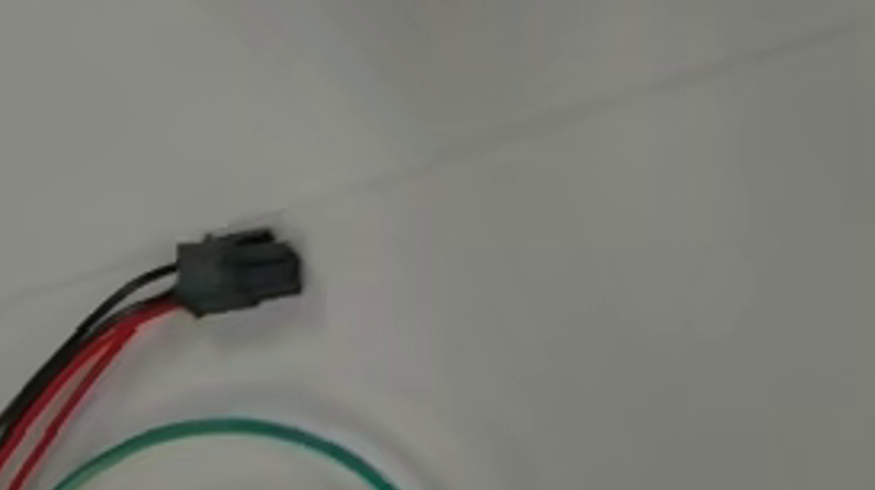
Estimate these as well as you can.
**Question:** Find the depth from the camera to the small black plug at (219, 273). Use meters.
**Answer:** 0.267

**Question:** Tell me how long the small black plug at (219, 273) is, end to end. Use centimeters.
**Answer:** 2.6

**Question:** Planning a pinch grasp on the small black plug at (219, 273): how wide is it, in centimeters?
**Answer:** 1.6

